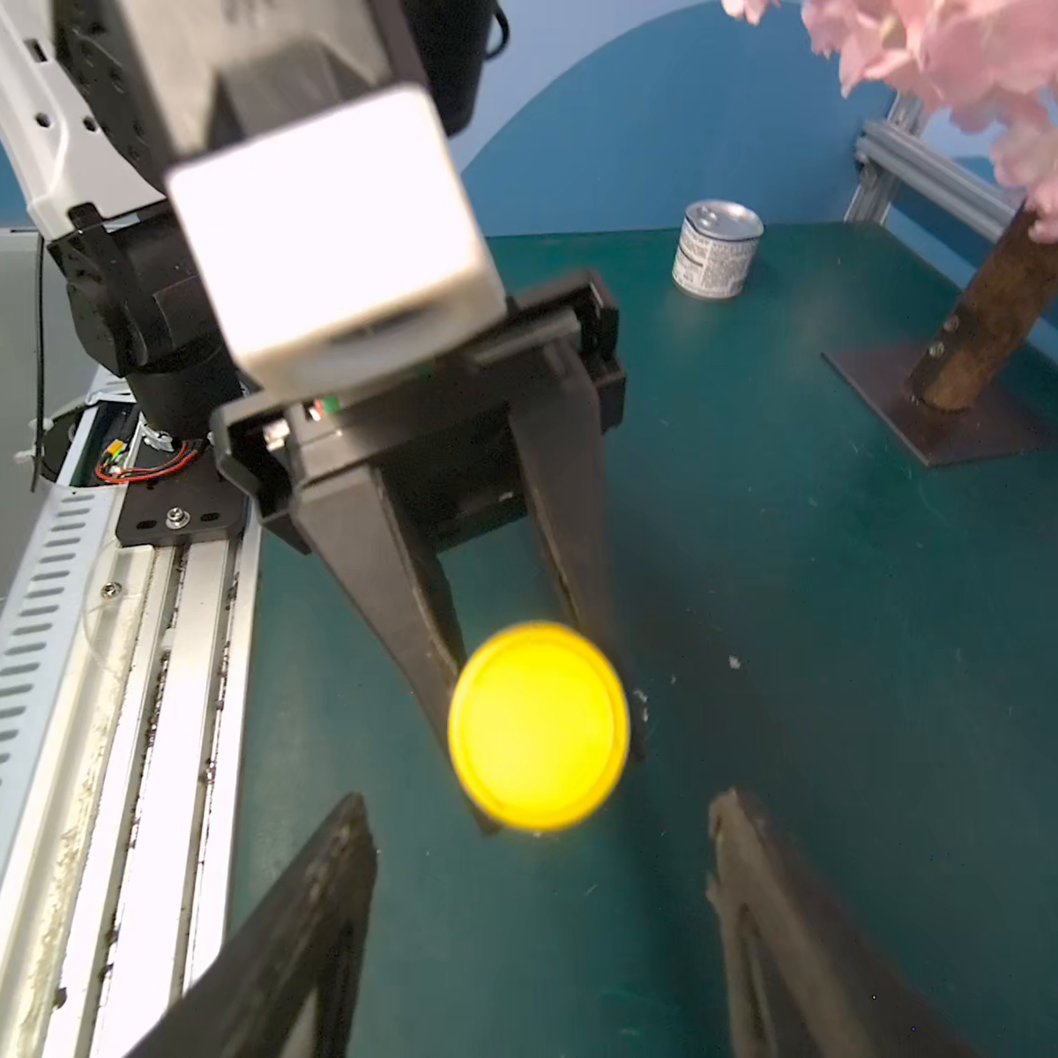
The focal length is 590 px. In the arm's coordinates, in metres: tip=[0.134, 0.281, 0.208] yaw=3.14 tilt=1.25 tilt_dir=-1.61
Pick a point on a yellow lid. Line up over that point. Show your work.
Yellow lid: pixel (540, 721)
Going straight down, the gripper lands at: (487, 1013)
Gap right in the picture ~ 0.001 m
Gap up in the picture ~ 0.017 m
Picture right, in the arm's axes = (cos(yaw), sin(yaw)) = (cos(3.14), sin(3.14)) = (-1.000, 0.002)
Picture up, in the arm's axes = (-sin(yaw), cos(yaw)) = (-0.002, -1.000)
Move = gap right * picture right + gap up * picture up = 0.001 * (-1.000, 0.002) + 0.017 * (-0.002, -1.000) = (-0.001, -0.017) m
New position = tip + move = (0.134, 0.281) + (-0.001, -0.017) = (0.133, 0.264) m
Distance to move = sqrt((-0.001)**2 + (-0.017)**2) = 0.017 m
Lined up already (within 0.02 m)? 0.017 < 0.02, so yes
